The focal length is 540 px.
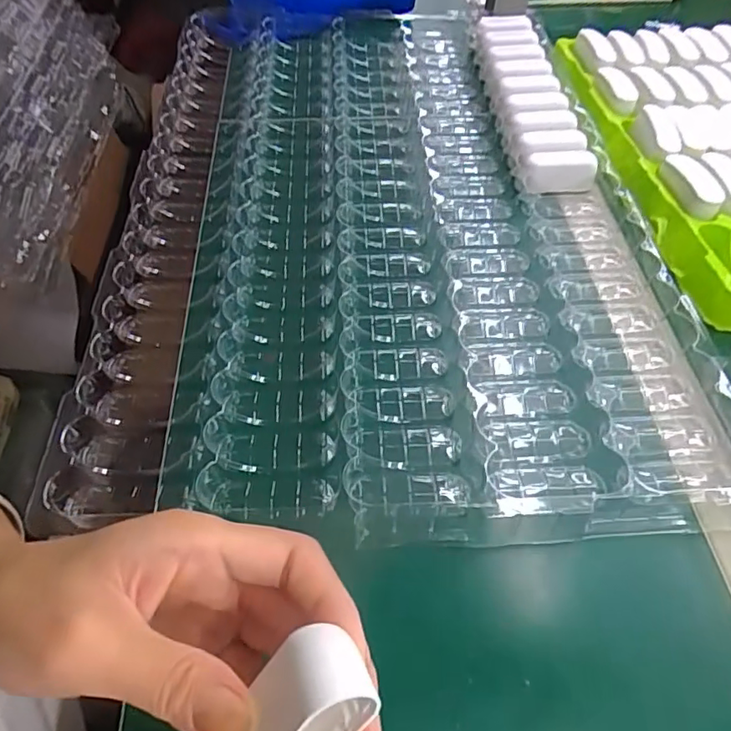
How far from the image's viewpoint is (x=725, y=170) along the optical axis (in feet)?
1.454

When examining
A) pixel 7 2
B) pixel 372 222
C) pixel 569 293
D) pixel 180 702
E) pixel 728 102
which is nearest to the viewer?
pixel 180 702

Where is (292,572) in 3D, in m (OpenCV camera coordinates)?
(-0.025, 0.071, 0.181)

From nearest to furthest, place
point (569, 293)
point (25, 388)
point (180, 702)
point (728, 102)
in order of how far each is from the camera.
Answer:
point (180, 702)
point (569, 293)
point (728, 102)
point (25, 388)

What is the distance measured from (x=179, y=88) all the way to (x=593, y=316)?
430 millimetres

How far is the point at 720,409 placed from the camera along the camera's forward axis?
31.4 cm

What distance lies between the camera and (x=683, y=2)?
691mm

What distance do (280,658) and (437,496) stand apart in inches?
6.21

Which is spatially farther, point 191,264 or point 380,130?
point 380,130

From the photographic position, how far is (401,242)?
1.417 ft

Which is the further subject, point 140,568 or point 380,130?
point 380,130

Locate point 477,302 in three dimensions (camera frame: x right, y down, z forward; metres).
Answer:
(0.080, -0.045, 0.389)

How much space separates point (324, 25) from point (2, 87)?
487 millimetres

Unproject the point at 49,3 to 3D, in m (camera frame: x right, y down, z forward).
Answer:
(-0.520, -0.593, 0.893)

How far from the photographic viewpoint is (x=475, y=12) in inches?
23.44

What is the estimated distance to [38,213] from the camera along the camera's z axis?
0.832m

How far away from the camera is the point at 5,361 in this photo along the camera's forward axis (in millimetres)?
954

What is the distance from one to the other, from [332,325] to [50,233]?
689mm

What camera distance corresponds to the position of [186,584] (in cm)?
18.1

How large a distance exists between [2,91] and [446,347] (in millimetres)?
773

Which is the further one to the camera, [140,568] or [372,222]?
[372,222]

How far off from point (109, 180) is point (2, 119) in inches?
12.72

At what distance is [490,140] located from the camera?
19.57 inches
